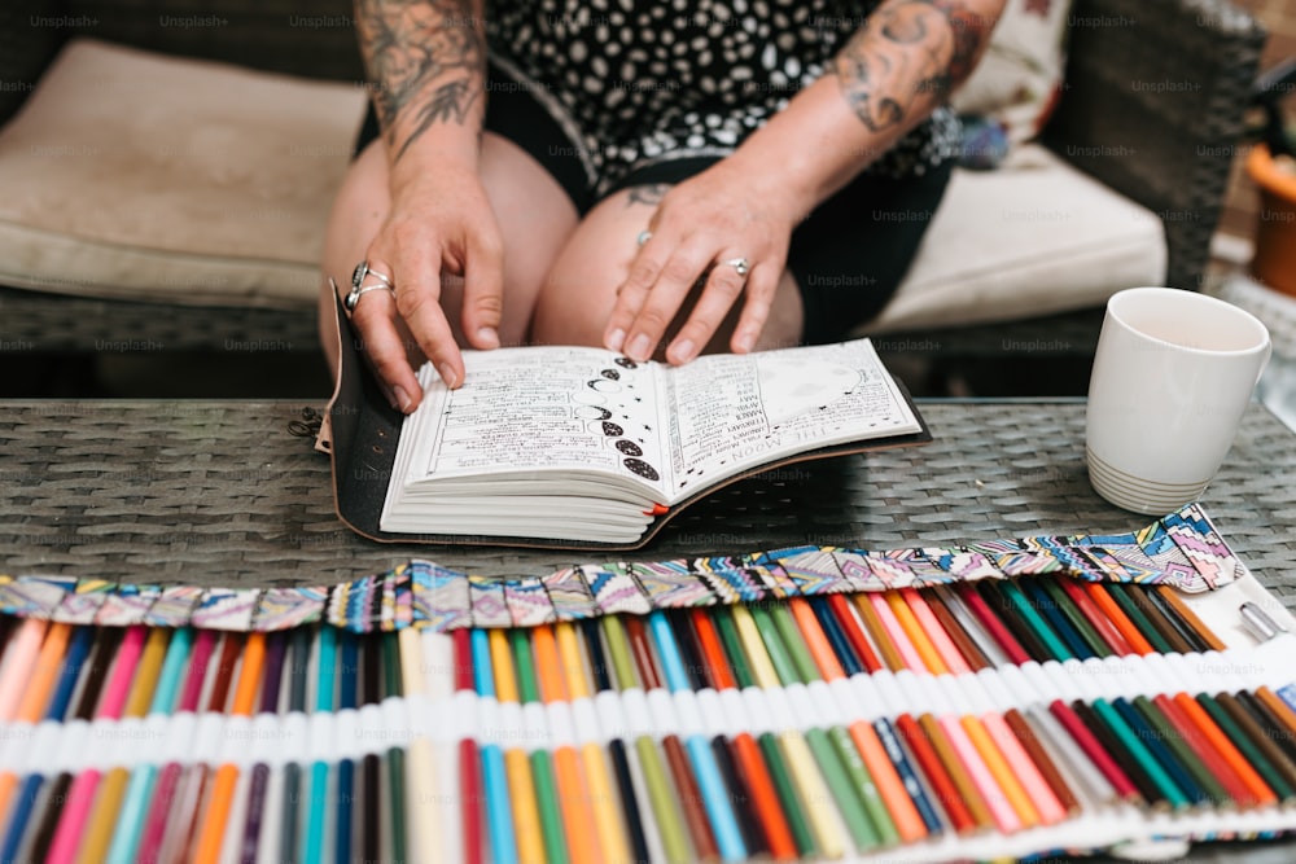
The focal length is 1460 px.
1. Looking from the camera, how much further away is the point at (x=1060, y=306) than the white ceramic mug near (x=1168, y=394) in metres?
0.408 m
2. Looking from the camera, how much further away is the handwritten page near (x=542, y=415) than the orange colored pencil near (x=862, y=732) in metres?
0.123 m
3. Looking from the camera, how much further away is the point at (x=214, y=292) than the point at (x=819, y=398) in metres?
0.343 m
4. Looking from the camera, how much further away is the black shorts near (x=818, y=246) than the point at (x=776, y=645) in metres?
0.332 m
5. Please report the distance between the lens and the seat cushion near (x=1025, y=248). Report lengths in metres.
1.175 m
